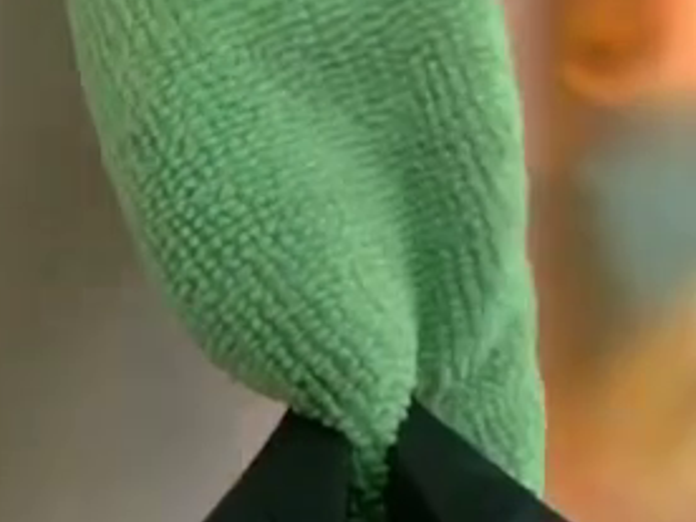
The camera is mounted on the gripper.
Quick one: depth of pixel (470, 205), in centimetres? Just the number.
11.0

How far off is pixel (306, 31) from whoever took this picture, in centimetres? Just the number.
10.9

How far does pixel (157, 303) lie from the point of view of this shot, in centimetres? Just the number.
16.9

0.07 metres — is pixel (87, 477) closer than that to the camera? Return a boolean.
False

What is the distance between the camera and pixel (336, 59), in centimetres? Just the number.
11.0

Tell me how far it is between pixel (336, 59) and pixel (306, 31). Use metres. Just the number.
0.005

